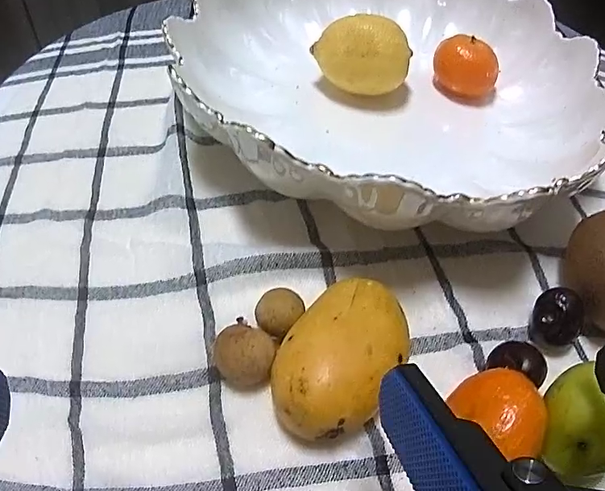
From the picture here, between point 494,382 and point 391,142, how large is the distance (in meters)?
0.170

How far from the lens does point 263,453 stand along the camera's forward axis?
0.613 ft

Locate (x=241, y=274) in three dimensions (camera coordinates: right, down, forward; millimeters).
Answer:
(-29, 14, 238)

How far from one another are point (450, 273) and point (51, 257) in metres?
0.210

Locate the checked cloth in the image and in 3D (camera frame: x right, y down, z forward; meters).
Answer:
(119, 297), at (-0.088, 0.026, 0.229)

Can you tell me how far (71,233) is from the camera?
0.252 m

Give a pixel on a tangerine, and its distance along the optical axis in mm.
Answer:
[465, 67], 308 mm

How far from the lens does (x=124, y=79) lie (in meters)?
0.348

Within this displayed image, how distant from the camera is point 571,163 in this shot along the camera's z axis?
248 millimetres

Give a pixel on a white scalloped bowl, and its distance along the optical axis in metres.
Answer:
(553, 136), 0.287 metres

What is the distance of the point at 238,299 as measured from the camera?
9.10 inches

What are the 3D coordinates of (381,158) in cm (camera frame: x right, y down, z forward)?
(4.8, -5.0, 28.8)

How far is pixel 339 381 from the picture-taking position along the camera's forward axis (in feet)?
0.571

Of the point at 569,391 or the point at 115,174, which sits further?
the point at 115,174

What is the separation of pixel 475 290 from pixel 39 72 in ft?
1.217

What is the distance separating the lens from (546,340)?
213 mm

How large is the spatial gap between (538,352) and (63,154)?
0.296m

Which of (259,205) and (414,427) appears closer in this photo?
(414,427)

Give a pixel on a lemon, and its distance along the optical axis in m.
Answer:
(360,54), 0.287 m

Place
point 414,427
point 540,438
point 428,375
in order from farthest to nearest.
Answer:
point 428,375
point 540,438
point 414,427

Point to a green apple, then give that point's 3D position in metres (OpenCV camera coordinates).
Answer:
(582,431), at (0.110, 0.069, 0.158)

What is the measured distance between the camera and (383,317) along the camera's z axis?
7.69 inches

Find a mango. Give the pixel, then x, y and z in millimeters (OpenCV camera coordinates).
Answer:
(336, 357), at (13, 41, 179)
